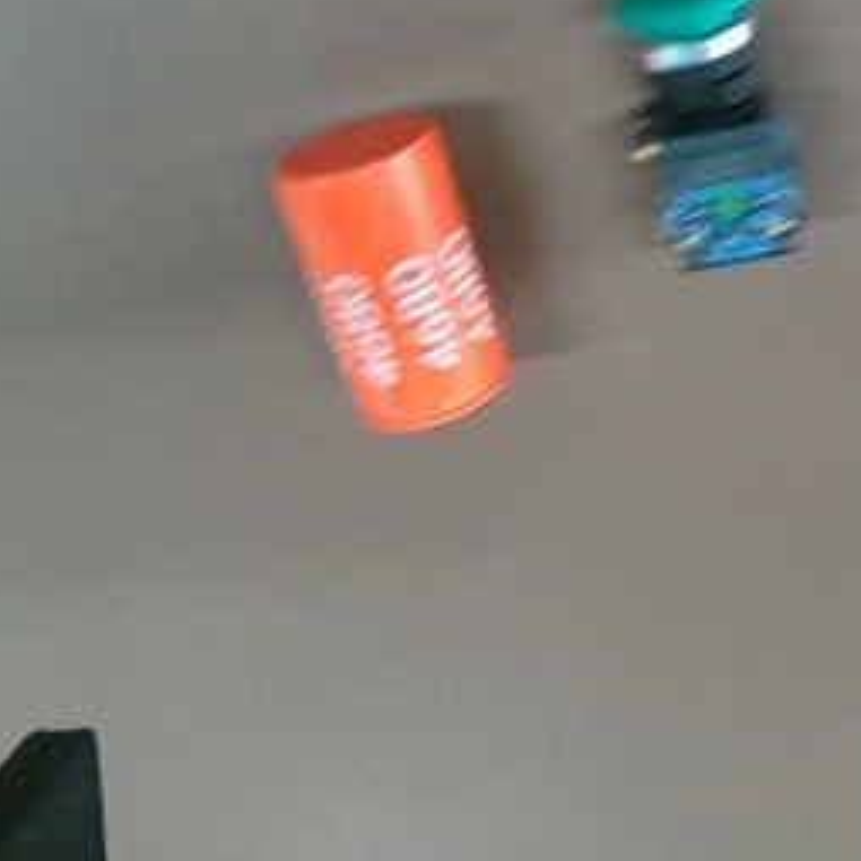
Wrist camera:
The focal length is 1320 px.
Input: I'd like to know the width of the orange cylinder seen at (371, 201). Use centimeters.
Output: 4.5 centimeters
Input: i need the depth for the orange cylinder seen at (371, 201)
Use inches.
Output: 13.7 inches
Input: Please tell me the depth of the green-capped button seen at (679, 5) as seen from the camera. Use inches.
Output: 13.0 inches
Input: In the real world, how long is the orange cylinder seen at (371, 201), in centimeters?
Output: 8.9 centimeters
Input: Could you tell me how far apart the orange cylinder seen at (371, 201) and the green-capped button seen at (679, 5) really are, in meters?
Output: 0.096 meters
